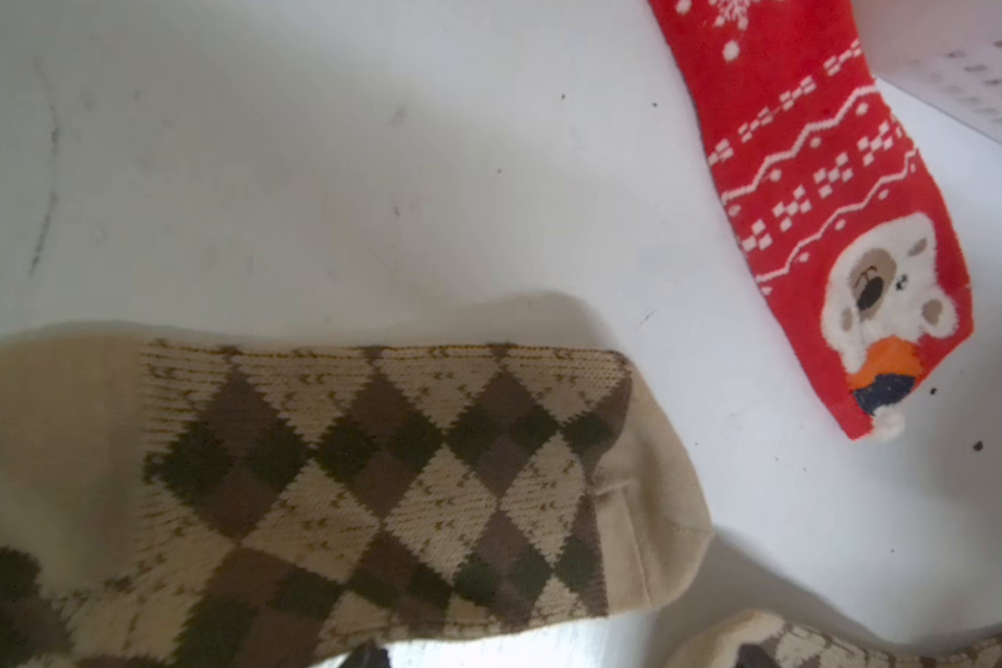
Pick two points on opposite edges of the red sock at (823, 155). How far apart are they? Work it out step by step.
Actual span ≈ 6.2 cm
Edge pixels: (721, 197), (899, 126)
Apparent span = √((899 − 721)² + (197 − 126)²) = 192 px
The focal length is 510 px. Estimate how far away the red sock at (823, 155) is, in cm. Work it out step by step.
Distance = focal length × actual span ÷ apparent span = 510 × 6.2 ÷ 192 = 16.5 cm
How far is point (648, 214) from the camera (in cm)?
15.0
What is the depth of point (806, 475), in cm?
18.4
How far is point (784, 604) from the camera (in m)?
0.185
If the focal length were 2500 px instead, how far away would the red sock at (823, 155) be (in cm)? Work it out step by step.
Distance = focal length × actual span ÷ apparent span = 2500 × 6.2 ÷ 192 = 80.7 cm
